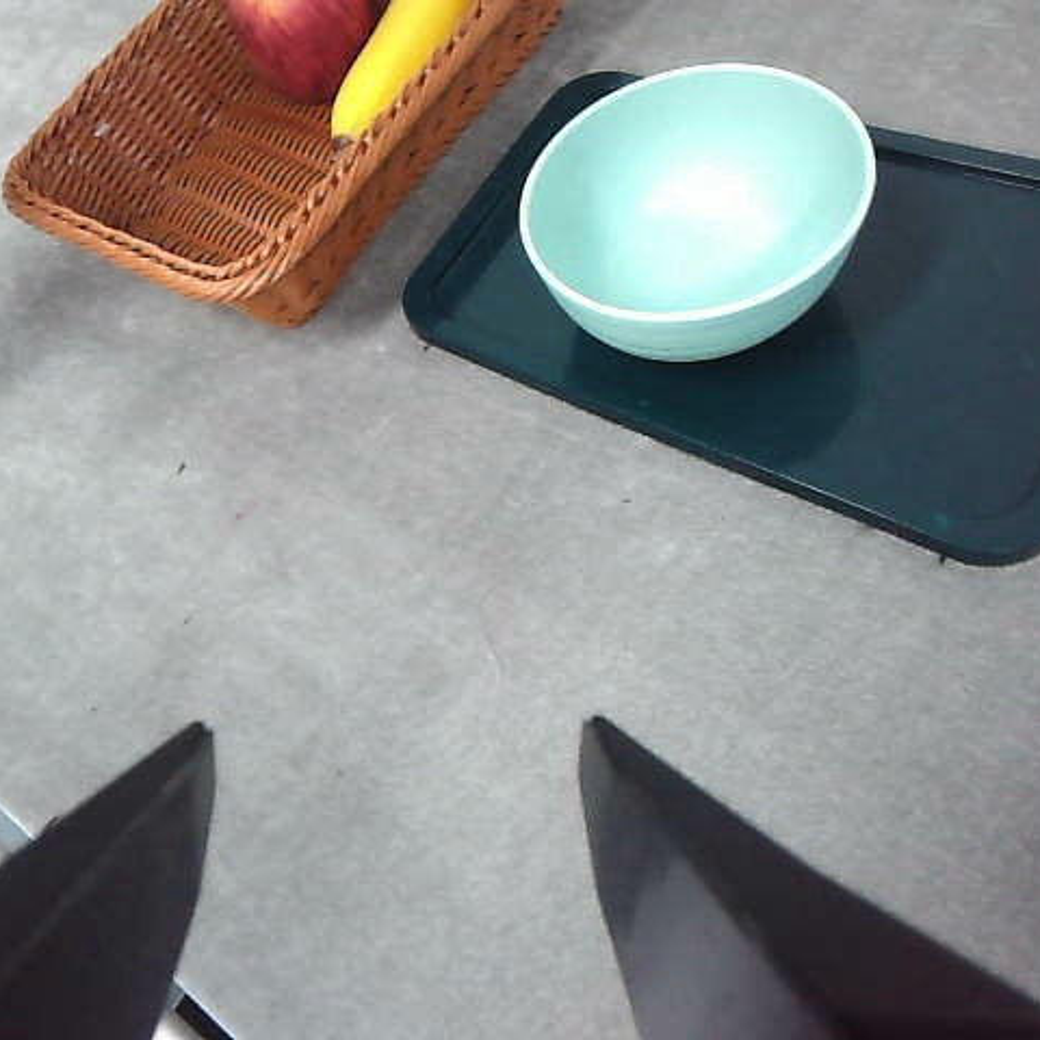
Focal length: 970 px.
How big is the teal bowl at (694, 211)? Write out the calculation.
Real size ≈ 11.9 cm
Opposite edges: (560, 302), (850, 108)
Apparent size = √((850 - 560)² + (302 - 108)²) = 349 px
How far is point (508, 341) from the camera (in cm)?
41.2
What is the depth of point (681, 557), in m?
0.345
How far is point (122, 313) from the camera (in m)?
0.502
